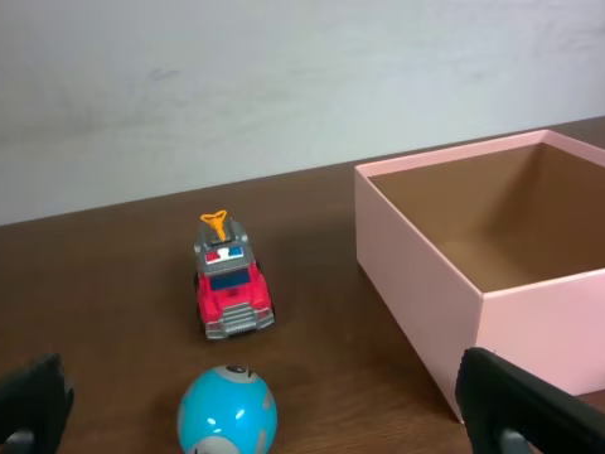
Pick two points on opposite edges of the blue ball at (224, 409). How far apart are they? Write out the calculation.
True span ~ 5.6 cm
Endpoints: (179, 409), (275, 409)
Apparent span = 275 - 179 = 96 px
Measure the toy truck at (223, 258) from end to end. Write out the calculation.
True span ~ 10.9 cm
Endpoints: (212, 214), (241, 331)
Apparent span = sqrt((241 - 212)**2 + (331 - 214)**2) = 121 px
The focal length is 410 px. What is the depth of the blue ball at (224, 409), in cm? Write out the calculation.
Distance from the camera = focal length * true span / apparent span = 410 * 5.6 / 96 = 23.9 cm
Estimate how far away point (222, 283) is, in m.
0.332
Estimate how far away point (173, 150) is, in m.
0.601
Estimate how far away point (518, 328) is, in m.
0.217
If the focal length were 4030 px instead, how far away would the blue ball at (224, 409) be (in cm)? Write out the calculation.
Distance from the camera = focal length * true span / apparent span = 4030 * 5.6 / 96 = 235.1 cm
